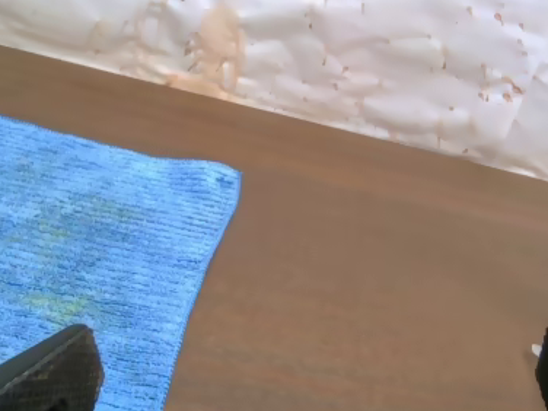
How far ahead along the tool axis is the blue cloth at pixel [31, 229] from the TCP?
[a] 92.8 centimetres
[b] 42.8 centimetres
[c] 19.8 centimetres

c

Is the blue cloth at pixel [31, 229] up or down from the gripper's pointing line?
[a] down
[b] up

a

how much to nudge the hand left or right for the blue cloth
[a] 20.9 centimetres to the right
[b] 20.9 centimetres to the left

b

